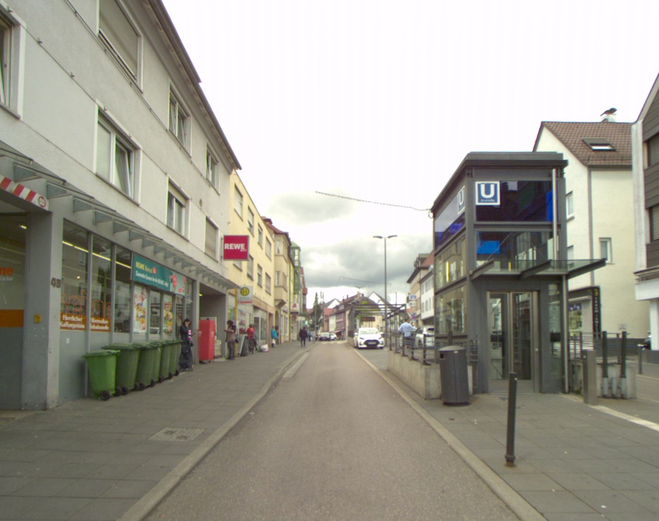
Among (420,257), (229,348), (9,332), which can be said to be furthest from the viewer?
(420,257)

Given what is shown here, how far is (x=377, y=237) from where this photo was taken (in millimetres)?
29919

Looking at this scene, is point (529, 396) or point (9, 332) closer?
point (9, 332)

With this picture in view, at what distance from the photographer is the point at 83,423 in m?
6.17

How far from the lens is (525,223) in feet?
29.2

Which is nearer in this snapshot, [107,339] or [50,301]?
[50,301]

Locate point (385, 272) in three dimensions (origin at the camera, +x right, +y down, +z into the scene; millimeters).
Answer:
(4118, 989, 29266)

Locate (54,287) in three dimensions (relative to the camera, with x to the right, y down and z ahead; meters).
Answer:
(-4.78, 0.51, 6.91)

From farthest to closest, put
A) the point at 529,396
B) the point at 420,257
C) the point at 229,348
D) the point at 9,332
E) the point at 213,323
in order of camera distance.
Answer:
the point at 420,257, the point at 229,348, the point at 213,323, the point at 529,396, the point at 9,332

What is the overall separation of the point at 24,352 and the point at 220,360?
1092 cm

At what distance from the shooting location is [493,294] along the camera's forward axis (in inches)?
312

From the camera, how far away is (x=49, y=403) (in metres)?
6.47

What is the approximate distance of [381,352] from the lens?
22951 millimetres

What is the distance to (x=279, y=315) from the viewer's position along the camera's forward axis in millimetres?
36584

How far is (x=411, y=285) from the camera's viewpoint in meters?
72.4

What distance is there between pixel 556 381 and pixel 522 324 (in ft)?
5.26

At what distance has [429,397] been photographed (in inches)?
286

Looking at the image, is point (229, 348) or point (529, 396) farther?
point (229, 348)

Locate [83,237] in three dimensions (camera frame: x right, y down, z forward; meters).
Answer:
(-4.82, -0.40, 7.93)

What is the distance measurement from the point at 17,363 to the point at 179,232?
765 cm

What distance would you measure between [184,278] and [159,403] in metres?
5.87

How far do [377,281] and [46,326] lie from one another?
5046cm

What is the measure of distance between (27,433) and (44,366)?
49.1 inches
